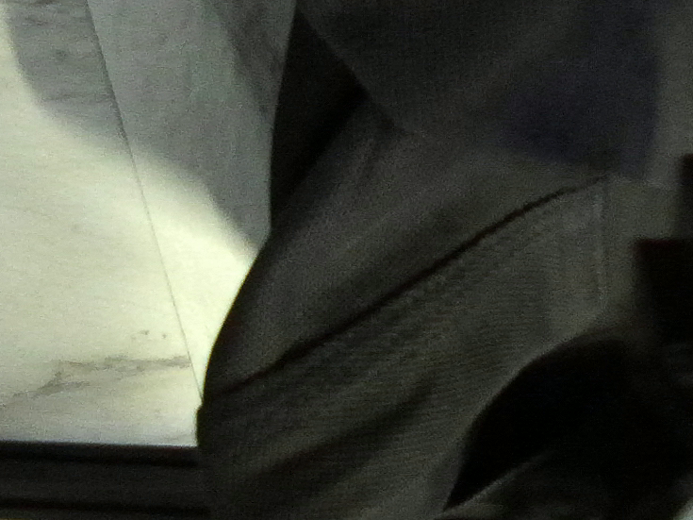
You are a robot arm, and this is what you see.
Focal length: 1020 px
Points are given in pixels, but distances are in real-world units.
The Euclidean distance from pixel <95, 29> to pixel <166, 5> measures 1.5 cm.
The distance from the camera to pixel <526, 512> is 9.5 cm.
From the viewpoint of this photo, pixel <9, 361> is 26.5 cm away.
The distance between the lens and pixel <59, 410> is 27.9 cm.
In this image, the depth of pixel <26, 369> is roughly 26.6 cm.
The distance from pixel <59, 410> to pixel <26, 369> is 1.8 cm.
